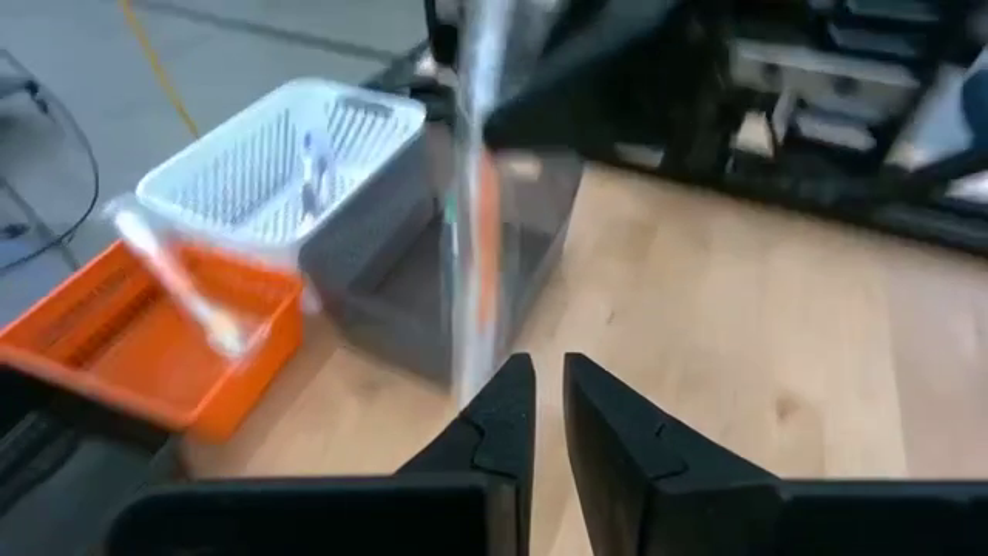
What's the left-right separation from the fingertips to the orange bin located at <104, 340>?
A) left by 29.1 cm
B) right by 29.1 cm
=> A)
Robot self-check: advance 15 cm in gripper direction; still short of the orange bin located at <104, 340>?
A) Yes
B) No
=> A)
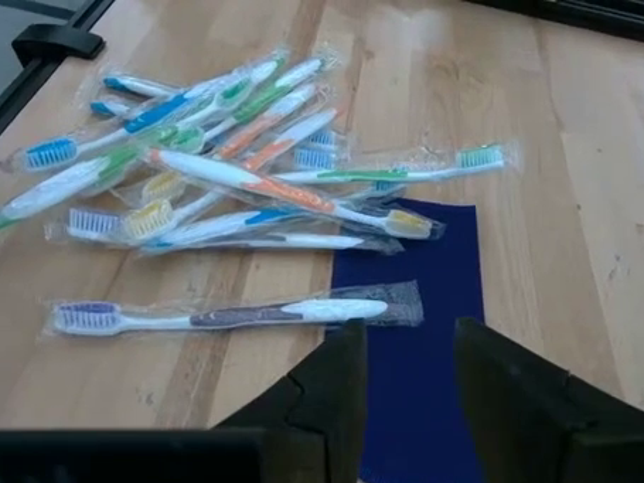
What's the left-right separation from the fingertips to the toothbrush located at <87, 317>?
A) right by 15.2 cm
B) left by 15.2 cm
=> B)
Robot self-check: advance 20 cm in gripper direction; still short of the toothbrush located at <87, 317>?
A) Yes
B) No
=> B)
